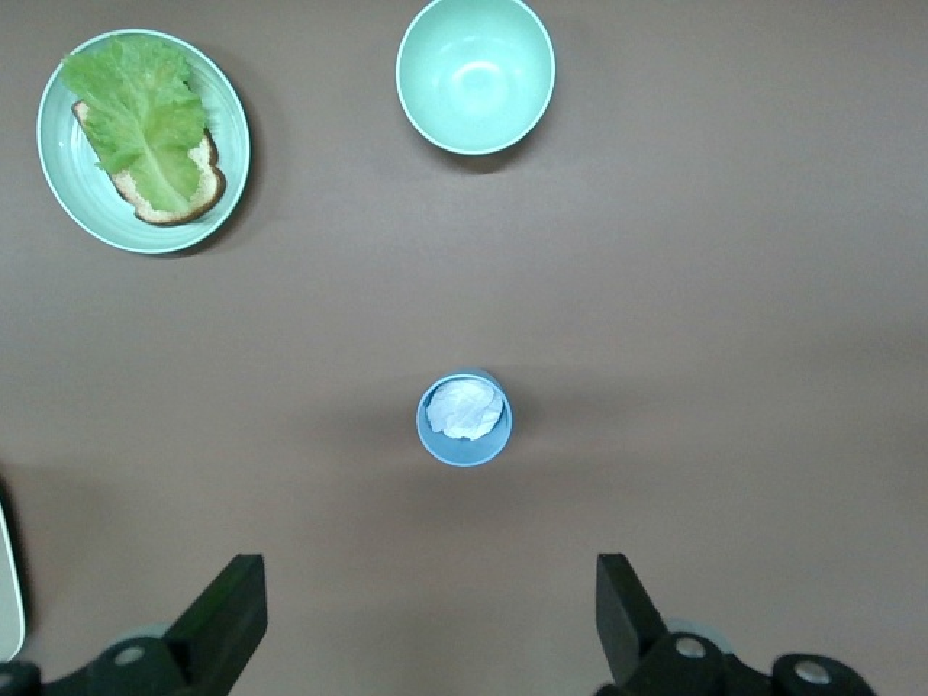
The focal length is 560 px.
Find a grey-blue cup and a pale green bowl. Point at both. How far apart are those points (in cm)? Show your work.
Grey-blue cup: at (466, 419), depth ≈ 52.9 cm
Pale green bowl: at (477, 71), depth ≈ 51.6 cm
Gap across the image ≈ 32.2 cm
Depth gap = 52.9 - 51.6 = 1.3 cm
Total distance = √(gap across the image² + depth gap²) = √(32.2² + 1.3²) = 32.2 cm
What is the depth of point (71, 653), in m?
0.622
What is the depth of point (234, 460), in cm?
58.5
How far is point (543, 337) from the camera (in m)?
0.556
